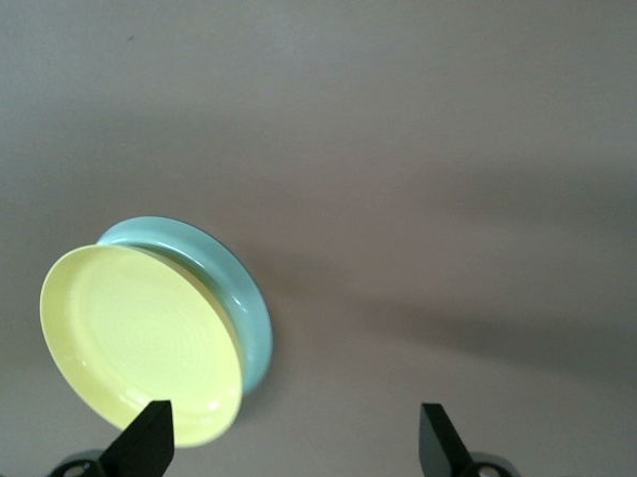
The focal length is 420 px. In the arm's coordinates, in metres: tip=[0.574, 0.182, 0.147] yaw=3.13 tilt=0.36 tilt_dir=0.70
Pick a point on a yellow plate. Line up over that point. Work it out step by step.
Yellow plate: pixel (137, 334)
Where the gripper would land: (367, 278)
Error right in the picture ≈ -0.190 m
Error up in the picture ≈ -0.062 m
Picture right, in the arm's axes = (cos(yaw), sin(yaw)) = (cos(3.13), sin(3.13)) = (-1.000, 0.012)
Picture up, in the arm's axes = (-sin(yaw), cos(yaw)) = (-0.012, -1.000)
Move = error right · picture right + error up · picture up = -0.190 · (-1.000, 0.012) + (-0.062) · (-0.012, -1.000) = (0.191, 0.060) m
New position = tip + move = (0.574, 0.182) + (0.191, 0.060) = (0.765, 0.242) m
Length of the move = √(0.191² + 0.060²) = 0.200 m
Lined up already (within 0.02 m)? 0.200 ≥ 0.02, so no
